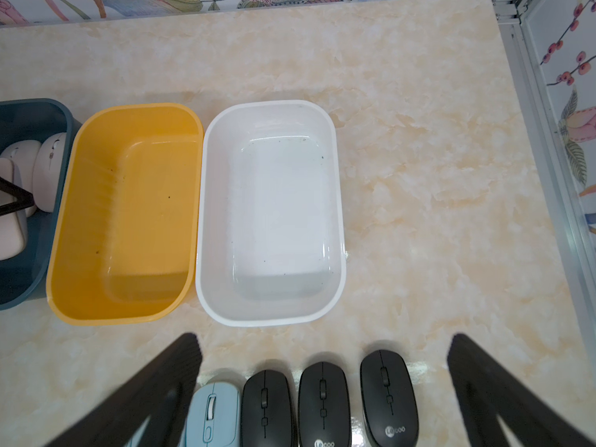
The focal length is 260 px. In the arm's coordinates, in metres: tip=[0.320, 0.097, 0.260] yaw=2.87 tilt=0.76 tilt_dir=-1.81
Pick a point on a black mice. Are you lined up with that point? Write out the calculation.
Black mice: pixel (323, 401)
Going straight down, the gripper lands at: (329, 312)
Offset right in the picture ≈ -0.007 m
Offset up in the picture ≈ -0.088 m
Picture right, in the arm's axes = (cos(yaw), sin(yaw)) = (cos(2.87), sin(2.87)) = (-0.963, 0.268)
Picture up, in the arm's axes = (-sin(yaw), cos(yaw)) = (-0.268, -0.963)
Move = offset right * picture right + offset up * picture up = -0.007 * (-0.963, 0.268) + (-0.088) * (-0.268, -0.963) = (0.030, 0.083) m
Goal = tip + move = (0.320, 0.097) + (0.030, 0.083) = (0.350, 0.180) m
Distance to move = sqrt(0.030^2 + 0.083^2) = 0.088 m
Lined up (within 0.02 m)? 0.088 >= 0.02, so no
